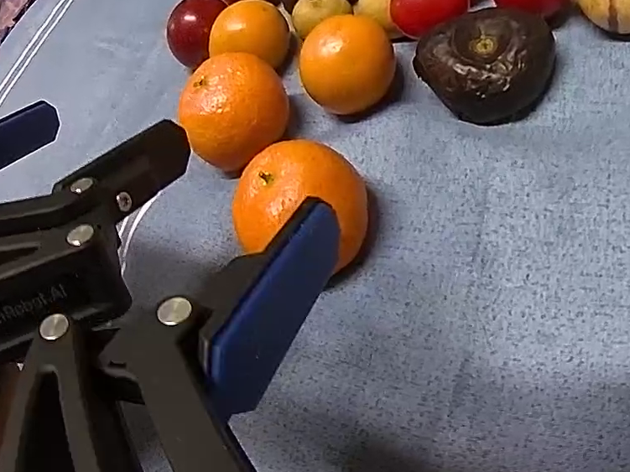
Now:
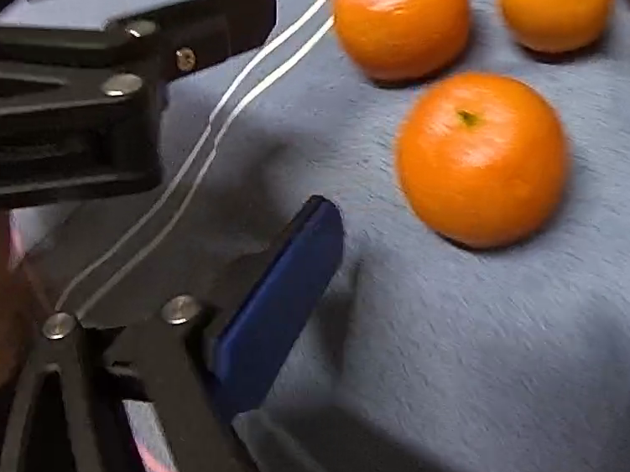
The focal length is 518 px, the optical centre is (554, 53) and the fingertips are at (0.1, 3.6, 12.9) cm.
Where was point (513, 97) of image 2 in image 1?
[300, 153]
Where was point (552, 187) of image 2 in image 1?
[357, 221]
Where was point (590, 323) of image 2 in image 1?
[408, 326]
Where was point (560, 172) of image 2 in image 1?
[362, 207]
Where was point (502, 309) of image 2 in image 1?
[337, 330]
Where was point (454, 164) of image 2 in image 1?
[264, 217]
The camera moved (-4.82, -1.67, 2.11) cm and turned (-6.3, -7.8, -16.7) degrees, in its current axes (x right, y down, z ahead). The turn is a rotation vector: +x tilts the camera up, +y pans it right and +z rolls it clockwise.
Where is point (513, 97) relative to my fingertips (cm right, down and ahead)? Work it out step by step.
Match in image 1: (300, 153)
Lens distortion: too large to triangulate
Depth ≈ 12.3 cm
Right of the camera = (x − centre x) × depth ÷ focal length = (513 − 554) × 12.3 ÷ 518 = -1.0 cm
Down from the camera = (y − centre y) × depth ÷ focal length = (97 − 53) × 12.3 ÷ 518 = 1.0 cm
From the fingertips = (right, down, depth) − fingertips = (-1.0, 1.0, 12.3) − (0.1, 3.6, 12.9) = (-1.1, -2.6, -0.6) cm
Would the fingertips close on that exact spot? no
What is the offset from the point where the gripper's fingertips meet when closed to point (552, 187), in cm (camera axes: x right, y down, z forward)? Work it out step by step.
Match in image 1: (357, 221)
Lens distortion: too large to triangulate
Depth ≈ 12.0 cm
Right of the camera = (x − centre x) × depth ÷ focal length = (552 − 554) × 12.0 ÷ 518 = 0.0 cm
Down from the camera = (y − centre y) × depth ÷ focal length = (187 − 53) × 12.0 ÷ 518 = 3.1 cm
From the fingertips = (right, down, depth) − fingertips = (0.0, 3.1, 12.0) − (0.1, 3.6, 12.9) = (-0.1, -0.5, -0.9) cm
Would the fingertips close on that exact spot? yes
